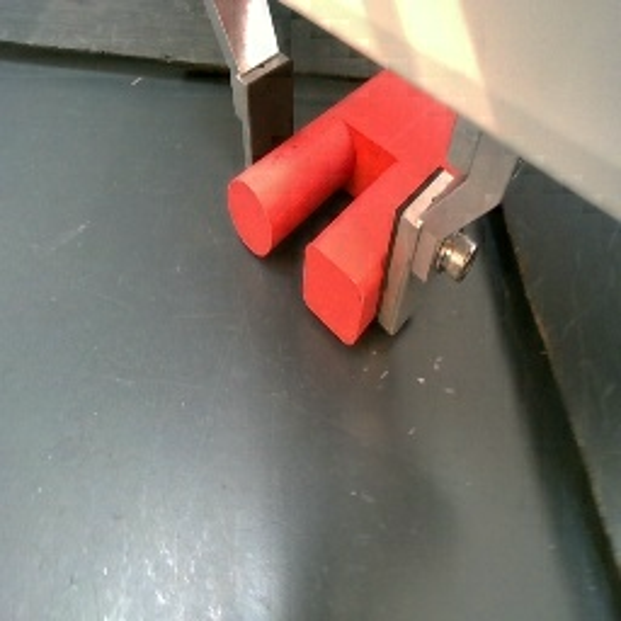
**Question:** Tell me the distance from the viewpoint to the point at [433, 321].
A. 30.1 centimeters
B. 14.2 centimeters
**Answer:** B

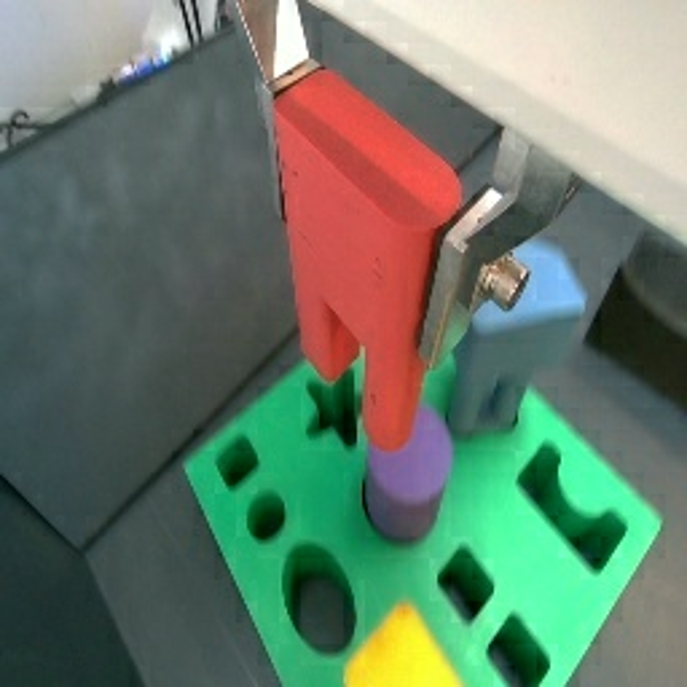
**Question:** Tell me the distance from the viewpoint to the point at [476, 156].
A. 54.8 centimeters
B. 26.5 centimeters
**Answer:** A

